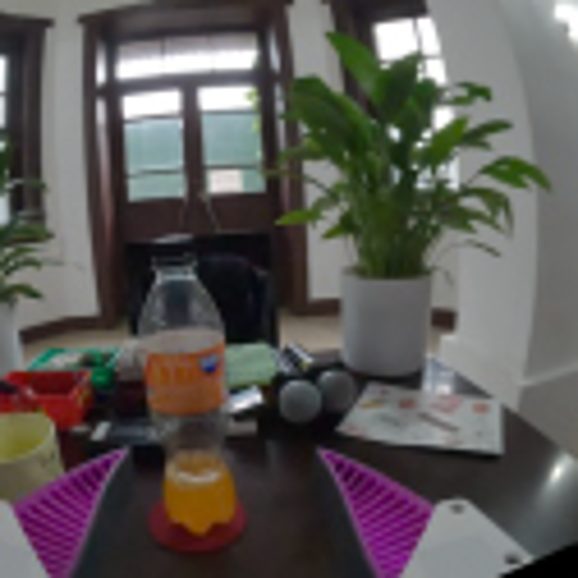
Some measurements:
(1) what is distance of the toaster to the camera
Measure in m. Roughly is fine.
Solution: can't see any toaster
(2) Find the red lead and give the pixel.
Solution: not in frame
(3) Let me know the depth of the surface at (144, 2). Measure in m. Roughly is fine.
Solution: 3.3 m
